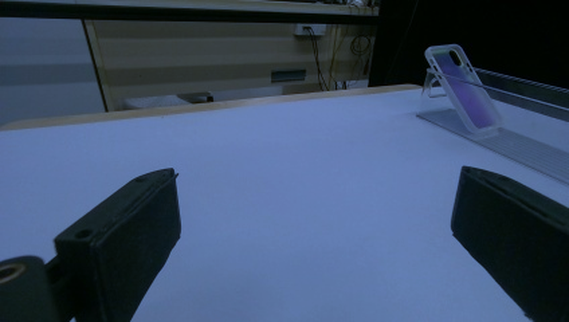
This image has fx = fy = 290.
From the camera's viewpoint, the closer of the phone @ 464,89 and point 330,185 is point 330,185.
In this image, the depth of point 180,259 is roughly 192 mm.
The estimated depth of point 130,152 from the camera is 311 mm.
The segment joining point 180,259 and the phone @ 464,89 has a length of 404 mm.
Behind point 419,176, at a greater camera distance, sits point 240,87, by 1250 mm.
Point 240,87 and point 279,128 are 1231 mm apart.
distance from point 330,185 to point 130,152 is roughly 214 mm
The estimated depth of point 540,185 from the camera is 298 mm.
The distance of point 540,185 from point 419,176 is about 125 mm.
